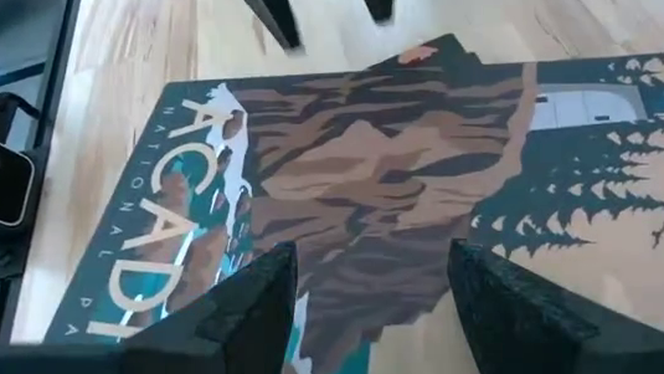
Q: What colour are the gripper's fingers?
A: The gripper's fingers are black.
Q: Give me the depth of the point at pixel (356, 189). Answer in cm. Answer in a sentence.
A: The camera sees the point at pixel (356, 189) at a depth of 17.8cm.
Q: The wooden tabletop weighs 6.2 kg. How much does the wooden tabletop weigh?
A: 6.2 kg
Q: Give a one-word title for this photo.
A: Puzzle
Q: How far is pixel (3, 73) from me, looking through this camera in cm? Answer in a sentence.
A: In camera coordinates, pixel (3, 73) has a depth of 29.3cm.
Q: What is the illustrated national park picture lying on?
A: It is lying on a light wooden surface.
